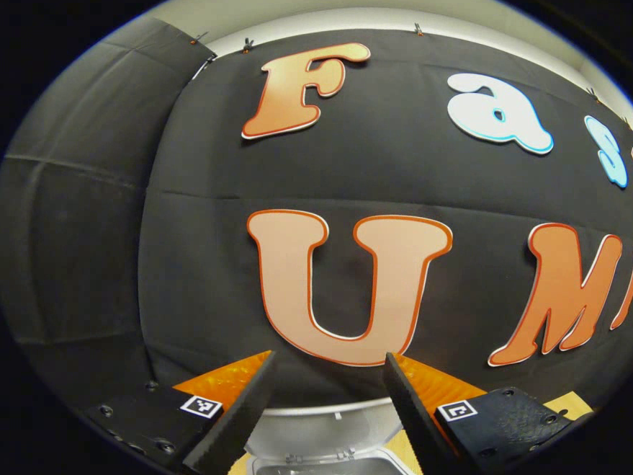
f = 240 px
- what is distance between pixel (198,105) and pixel (325,166)
Measure in centimeters. Return JSON.
- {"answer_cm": 34.1}
- depth from camera for pixel (241,388)
Measure in centimeters. Return JSON.
- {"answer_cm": 9.3}
- What distance is pixel (325,166) from the camera at (centimeters)? Return JSON.
- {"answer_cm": 31.3}
- Pixel (410,94) or pixel (135,211): which one is farther away from the camera? Return JSON.
- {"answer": "pixel (135,211)"}
- What's nearer the camera in this picture, pixel (495,206) or pixel (198,105)? Return JSON.
- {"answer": "pixel (495,206)"}
- Depth reading at pixel (410,169) (centimeters)? Return JSON.
- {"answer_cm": 28.1}
